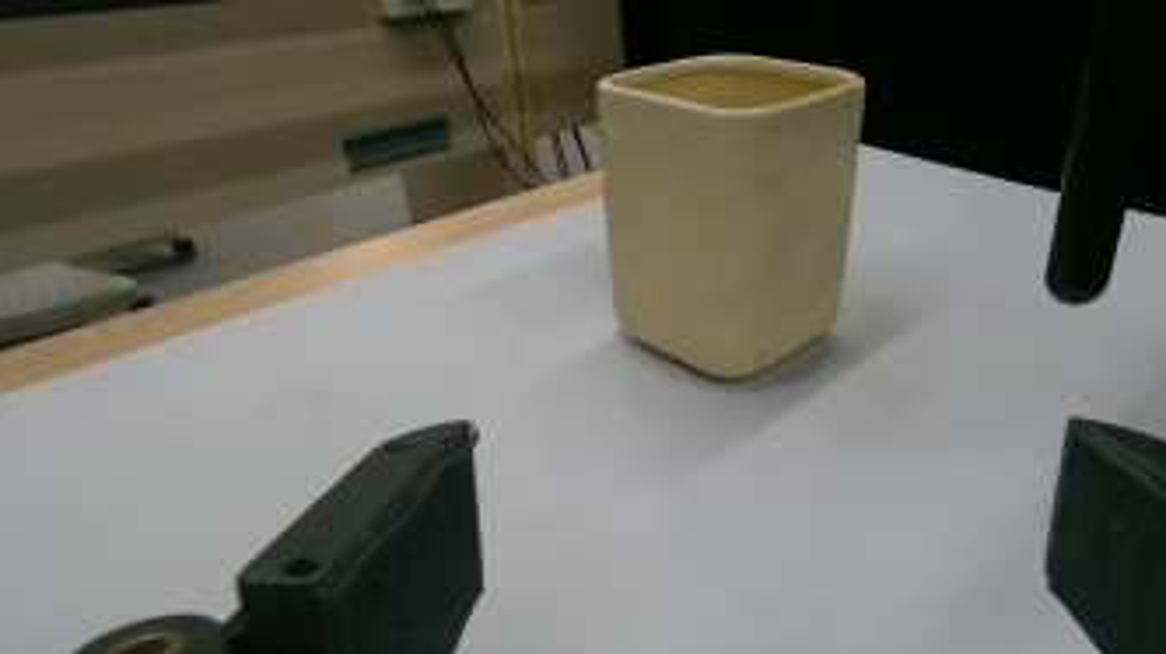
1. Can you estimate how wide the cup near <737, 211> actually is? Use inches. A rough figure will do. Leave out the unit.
4
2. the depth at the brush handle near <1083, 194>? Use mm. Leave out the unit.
191
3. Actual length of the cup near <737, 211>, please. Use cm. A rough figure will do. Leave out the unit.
14
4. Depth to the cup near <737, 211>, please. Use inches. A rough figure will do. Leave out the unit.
10
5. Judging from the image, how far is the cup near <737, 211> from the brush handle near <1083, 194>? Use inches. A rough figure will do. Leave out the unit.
4
